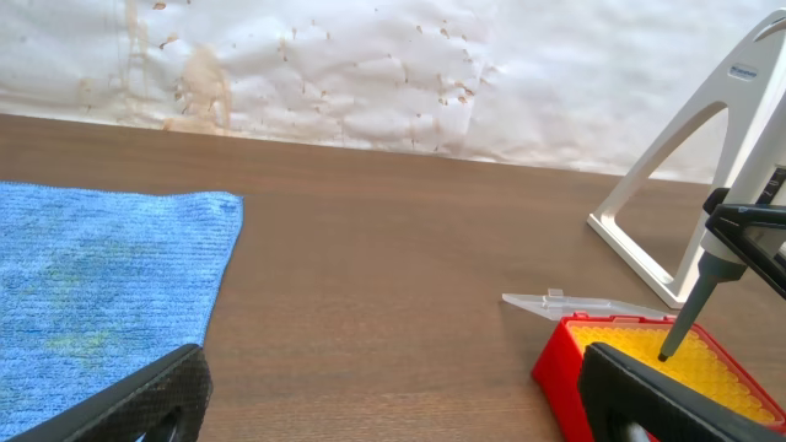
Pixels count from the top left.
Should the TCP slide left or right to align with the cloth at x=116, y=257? left
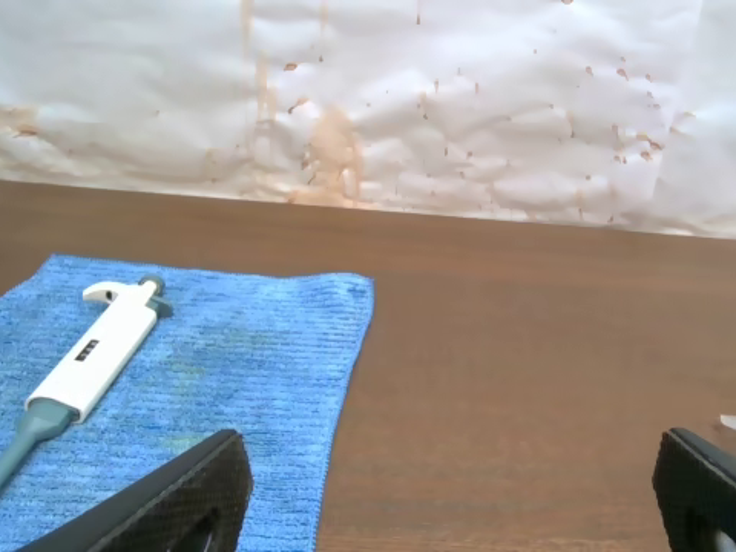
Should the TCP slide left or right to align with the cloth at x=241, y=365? left
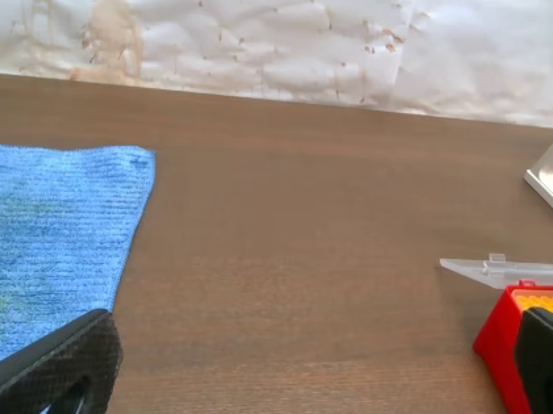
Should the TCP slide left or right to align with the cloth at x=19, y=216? left
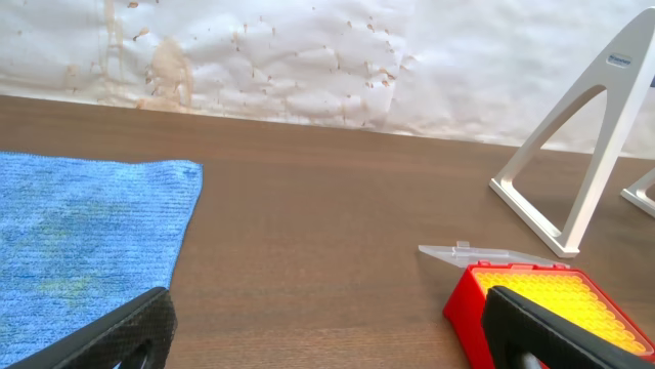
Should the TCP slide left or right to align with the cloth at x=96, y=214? left
